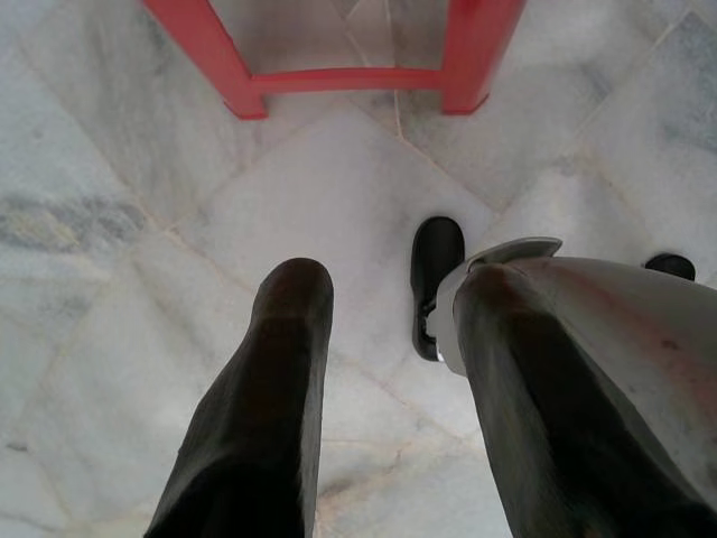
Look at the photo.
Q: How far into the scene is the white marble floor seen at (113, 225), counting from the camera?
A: 65.9 cm
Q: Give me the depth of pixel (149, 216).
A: 65.3 cm
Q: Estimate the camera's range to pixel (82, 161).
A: 64.7 cm
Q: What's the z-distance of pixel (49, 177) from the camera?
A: 65.3 cm
